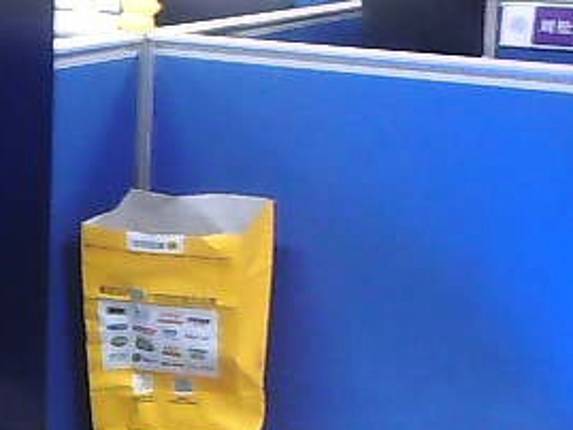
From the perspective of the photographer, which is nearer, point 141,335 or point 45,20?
point 45,20

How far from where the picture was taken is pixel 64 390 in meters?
0.947

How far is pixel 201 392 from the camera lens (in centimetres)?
96.6

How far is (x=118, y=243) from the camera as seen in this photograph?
0.898 meters

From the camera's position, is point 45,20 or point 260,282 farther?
point 260,282

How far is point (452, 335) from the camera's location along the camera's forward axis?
93.5 centimetres

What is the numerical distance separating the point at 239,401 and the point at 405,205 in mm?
254

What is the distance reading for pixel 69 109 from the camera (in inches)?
34.74

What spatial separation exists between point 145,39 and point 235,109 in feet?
0.416

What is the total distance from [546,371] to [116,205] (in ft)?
1.435

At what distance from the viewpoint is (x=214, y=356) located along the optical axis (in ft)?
3.103

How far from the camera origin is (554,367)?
910mm

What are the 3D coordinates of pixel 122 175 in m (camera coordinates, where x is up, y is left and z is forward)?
(0.040, 0.170, 0.991)

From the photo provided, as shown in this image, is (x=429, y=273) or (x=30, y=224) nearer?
(x=30, y=224)

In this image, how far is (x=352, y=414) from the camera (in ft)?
3.244

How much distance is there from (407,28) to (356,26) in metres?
0.189

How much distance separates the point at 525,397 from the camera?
92.4 centimetres

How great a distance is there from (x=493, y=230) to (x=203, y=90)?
1.037 ft

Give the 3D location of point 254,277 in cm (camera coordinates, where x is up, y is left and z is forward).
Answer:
(-6.1, 3.1, 94.0)

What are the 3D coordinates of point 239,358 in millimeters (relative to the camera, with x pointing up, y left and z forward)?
(-139, 46, 948)

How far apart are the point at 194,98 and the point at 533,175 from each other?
1.115 ft
